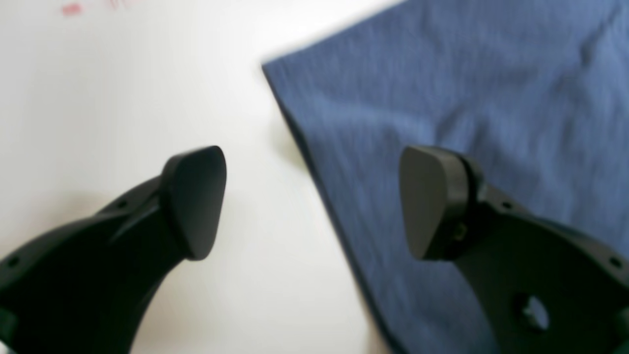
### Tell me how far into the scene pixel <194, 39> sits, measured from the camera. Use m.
~0.225 m

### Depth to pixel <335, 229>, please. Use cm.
~19.5 cm

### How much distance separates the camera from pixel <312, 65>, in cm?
~21.6 cm

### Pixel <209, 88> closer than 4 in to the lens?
no

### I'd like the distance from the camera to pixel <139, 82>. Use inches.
~8.7 in

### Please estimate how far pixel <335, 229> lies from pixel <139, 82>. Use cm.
~20.2 cm

